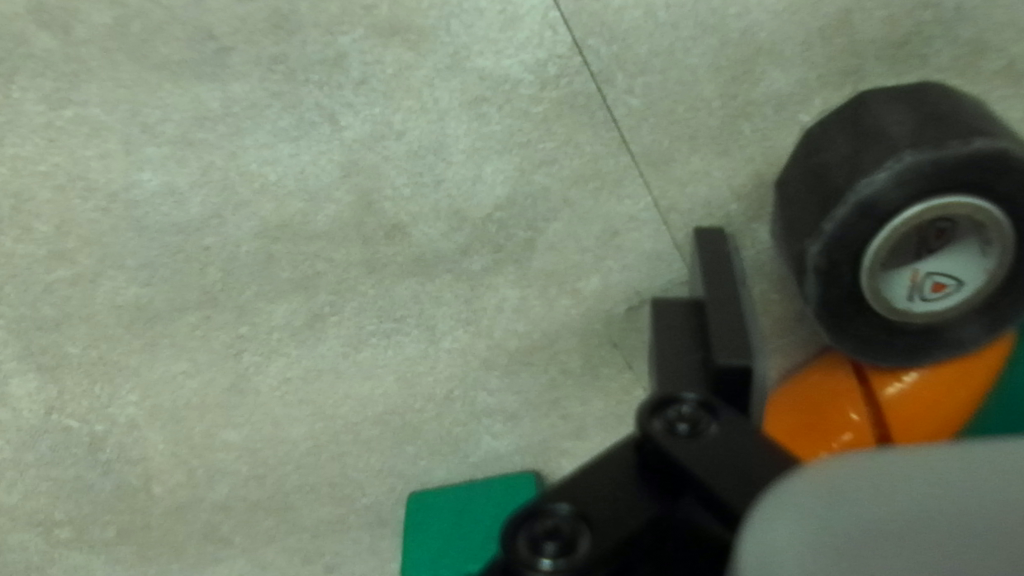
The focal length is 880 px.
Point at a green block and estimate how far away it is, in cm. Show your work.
Pixel: (457, 514)
Endpoints: (400, 571), (512, 473)
Size in the image = sqrt((512 - 400)^2 + (571 - 473)^2) = 149 px
Actual size: about 3.8 cm
Distance from the camera = focal length * actual size / size in the image = 880 * 3.8 / 149 = 22.4 cm
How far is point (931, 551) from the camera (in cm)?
7.2
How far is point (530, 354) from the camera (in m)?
0.222
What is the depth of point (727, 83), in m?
0.186
